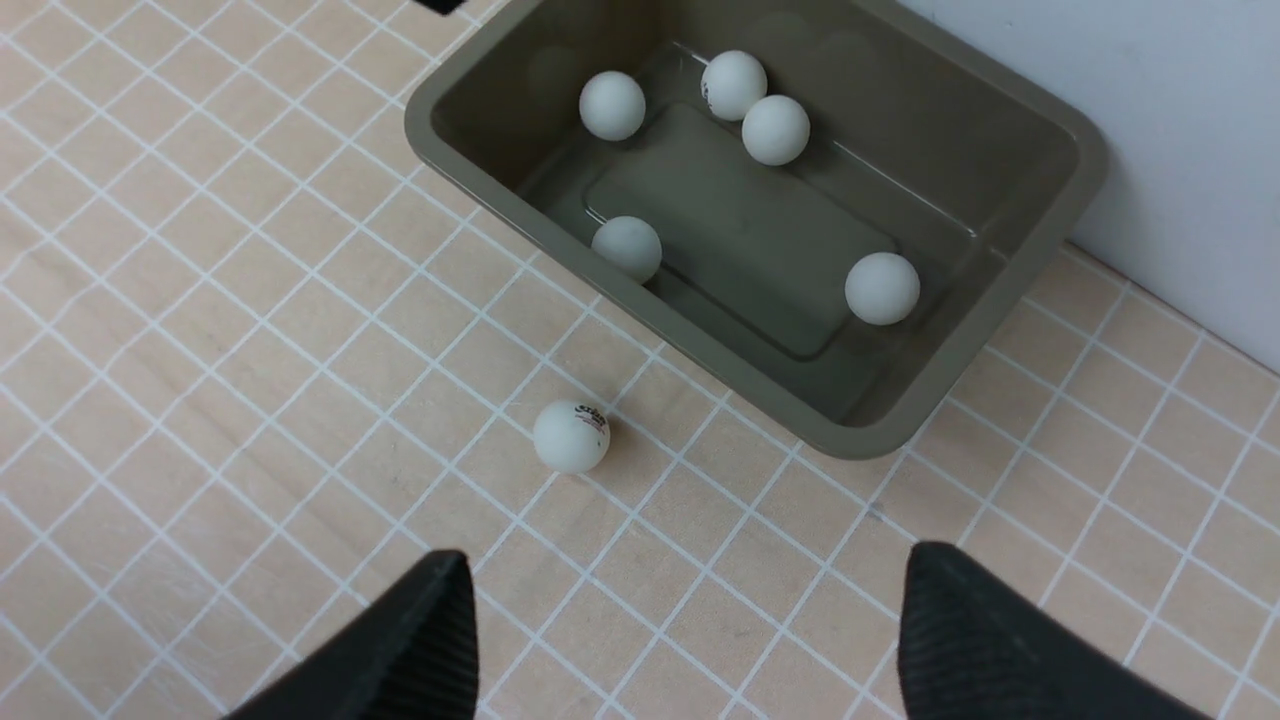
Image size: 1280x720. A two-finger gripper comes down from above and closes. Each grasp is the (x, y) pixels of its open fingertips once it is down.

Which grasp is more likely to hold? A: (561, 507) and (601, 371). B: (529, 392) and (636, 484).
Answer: B

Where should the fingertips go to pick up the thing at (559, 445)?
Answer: [[507, 429], [632, 479]]

